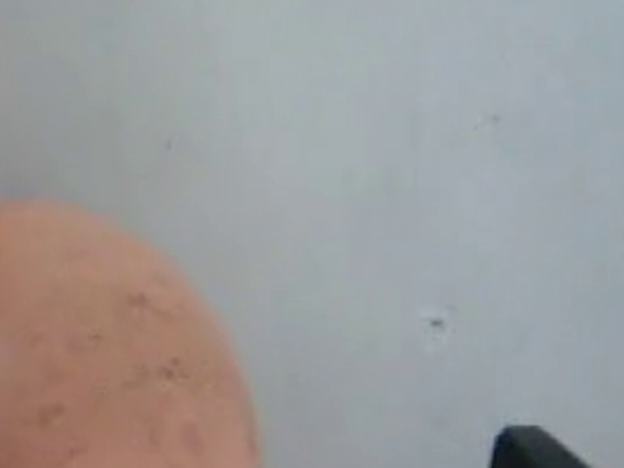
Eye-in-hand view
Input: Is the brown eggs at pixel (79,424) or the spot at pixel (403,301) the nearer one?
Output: the brown eggs at pixel (79,424)
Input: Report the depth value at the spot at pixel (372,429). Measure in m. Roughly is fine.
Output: 0.19 m
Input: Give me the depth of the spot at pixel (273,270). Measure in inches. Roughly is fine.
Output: 7 in
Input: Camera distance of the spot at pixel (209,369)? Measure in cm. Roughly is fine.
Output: 14 cm
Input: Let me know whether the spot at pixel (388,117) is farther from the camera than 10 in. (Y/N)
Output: N
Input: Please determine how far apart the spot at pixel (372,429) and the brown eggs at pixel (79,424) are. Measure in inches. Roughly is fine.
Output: 3 in
